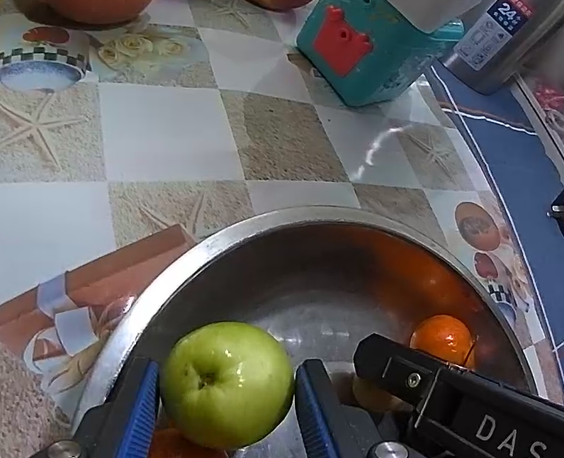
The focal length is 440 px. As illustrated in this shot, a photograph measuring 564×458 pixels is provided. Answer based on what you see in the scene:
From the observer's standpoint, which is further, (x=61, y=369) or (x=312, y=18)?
(x=312, y=18)

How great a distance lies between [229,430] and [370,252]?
0.119m

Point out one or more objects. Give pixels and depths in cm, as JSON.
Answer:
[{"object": "green apple", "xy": [226, 383], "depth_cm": 10.6}, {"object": "steel bowl", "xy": [173, 281], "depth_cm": 13.9}]

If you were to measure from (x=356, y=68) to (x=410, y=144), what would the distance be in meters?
0.071

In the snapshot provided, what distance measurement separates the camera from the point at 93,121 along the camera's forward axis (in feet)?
0.622

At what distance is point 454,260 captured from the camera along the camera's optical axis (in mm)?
214

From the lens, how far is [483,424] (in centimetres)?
11.0

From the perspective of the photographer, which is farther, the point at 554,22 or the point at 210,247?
the point at 554,22

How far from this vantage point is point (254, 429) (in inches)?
4.27

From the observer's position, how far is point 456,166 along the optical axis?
0.323 m

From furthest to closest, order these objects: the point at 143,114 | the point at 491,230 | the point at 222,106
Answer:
the point at 491,230
the point at 222,106
the point at 143,114

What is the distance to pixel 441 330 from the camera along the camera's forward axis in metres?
0.198

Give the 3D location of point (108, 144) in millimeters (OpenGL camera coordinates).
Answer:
(-79, 40, -188)

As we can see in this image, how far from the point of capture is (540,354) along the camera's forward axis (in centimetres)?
27.2

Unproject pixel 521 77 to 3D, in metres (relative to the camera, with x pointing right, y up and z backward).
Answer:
(0.359, 0.224, -0.547)

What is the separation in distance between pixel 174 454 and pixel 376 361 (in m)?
0.086

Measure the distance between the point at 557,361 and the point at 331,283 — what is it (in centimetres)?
22.8

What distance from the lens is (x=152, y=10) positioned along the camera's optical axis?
253mm
